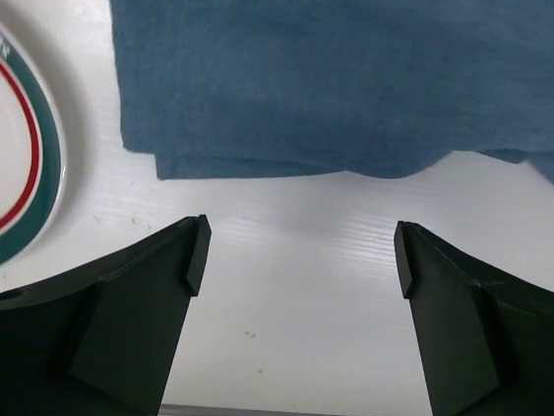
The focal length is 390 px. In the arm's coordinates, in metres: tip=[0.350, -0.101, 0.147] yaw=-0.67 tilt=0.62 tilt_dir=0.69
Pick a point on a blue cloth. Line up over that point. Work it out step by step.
Blue cloth: pixel (272, 60)
Going straight down, the gripper lands at: (281, 158)
Gap right in the picture ≈ -0.005 m
Gap up in the picture ≈ 0.065 m
Picture right, in the arm's axes = (cos(yaw), sin(yaw)) = (cos(-0.67), sin(-0.67)) = (0.784, -0.621)
Picture up, in the arm's axes = (-sin(yaw), cos(yaw)) = (0.621, 0.784)
Move = gap right × picture right + gap up × picture up = -0.005 × (0.784, -0.621) + 0.065 × (0.621, 0.784) = (0.036, 0.054) m
New position = tip + move = (0.350, -0.101) + (0.036, 0.054) = (0.386, -0.047) m
Length of the move = √(0.036² + 0.054²) = 0.065 m
Already lined up (within 0.02 m)? 0.065 ≥ 0.02, so no
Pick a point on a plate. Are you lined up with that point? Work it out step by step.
Plate: pixel (31, 142)
Going straight down, the gripper lands at: (281, 158)
Gap right in the picture ≈ -0.159 m
Gap up in the picture ≈ 0.016 m
Picture right, in the arm's axes = (cos(yaw), sin(yaw)) = (cos(-0.67), sin(-0.67)) = (0.784, -0.621)
Picture up, in the arm's axes = (-sin(yaw), cos(yaw)) = (0.621, 0.784)
Move = gap right × picture right + gap up × picture up = -0.159 × (0.784, -0.621) + 0.016 × (0.621, 0.784) = (-0.115, 0.111) m
New position = tip + move = (0.350, -0.101) + (-0.115, 0.111) = (0.235, 0.010) m
Length of the move = √((-0.115)² + 0.111²) = 0.160 m
Lined up (within 0.02 m)? 0.160 ≥ 0.02, so no
